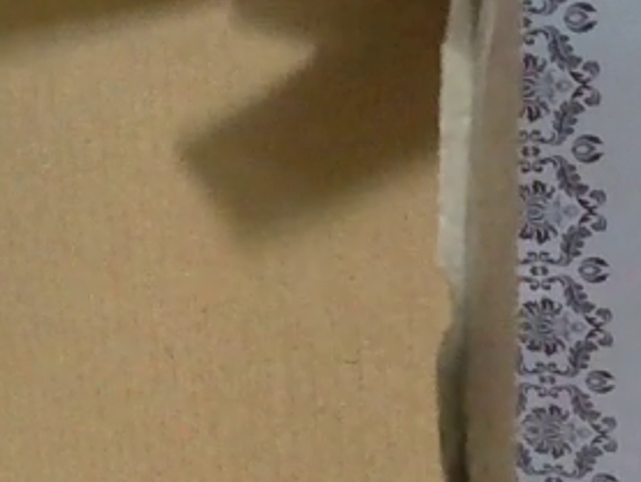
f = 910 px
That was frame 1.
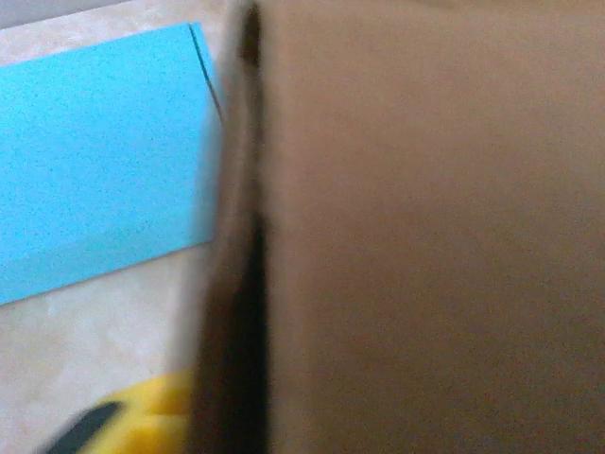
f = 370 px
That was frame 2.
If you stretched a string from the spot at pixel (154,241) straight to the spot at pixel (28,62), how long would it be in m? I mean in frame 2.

~0.136 metres

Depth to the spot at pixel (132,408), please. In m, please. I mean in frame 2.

~0.063 metres

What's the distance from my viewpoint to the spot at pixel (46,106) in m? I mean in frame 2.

~0.195 metres

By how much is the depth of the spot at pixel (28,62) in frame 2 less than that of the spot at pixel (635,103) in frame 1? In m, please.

0.196 metres

